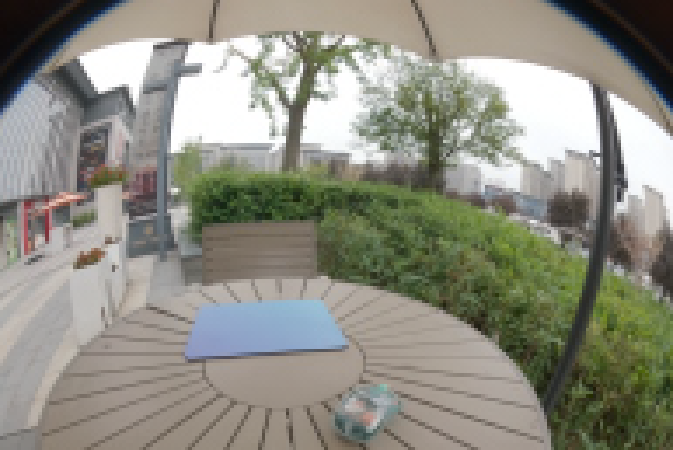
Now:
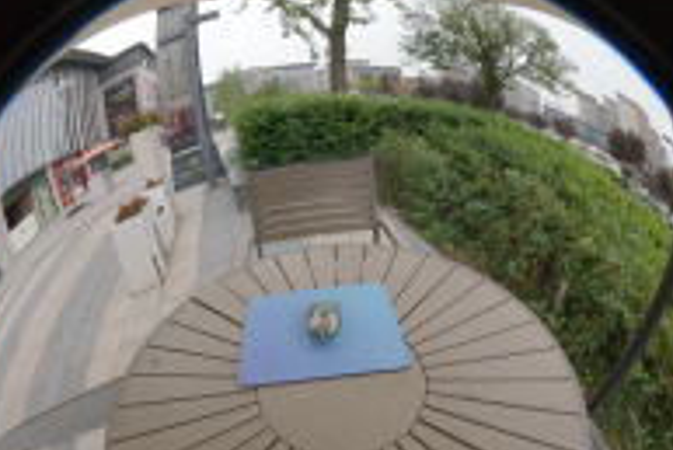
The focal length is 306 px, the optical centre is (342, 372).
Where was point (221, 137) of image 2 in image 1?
[174, 213]
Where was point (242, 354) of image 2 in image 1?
[191, 339]
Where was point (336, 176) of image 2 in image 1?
[282, 234]
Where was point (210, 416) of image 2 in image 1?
[154, 381]
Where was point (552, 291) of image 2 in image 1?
hidden
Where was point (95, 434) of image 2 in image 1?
out of view
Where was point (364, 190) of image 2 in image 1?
[306, 249]
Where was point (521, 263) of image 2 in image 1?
hidden
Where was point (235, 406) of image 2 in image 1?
[179, 373]
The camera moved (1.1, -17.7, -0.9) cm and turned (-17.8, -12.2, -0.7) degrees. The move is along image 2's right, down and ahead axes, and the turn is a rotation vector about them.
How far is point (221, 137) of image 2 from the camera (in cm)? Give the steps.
Same point in image 1: (174, 213)
Lens distortion: too large to triangulate
Estimated depth ≈ 345.4 cm
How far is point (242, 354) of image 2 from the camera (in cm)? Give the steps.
Same point in image 1: (191, 339)
Lens distortion: too large to triangulate
Estimated depth ≈ 48.1 cm
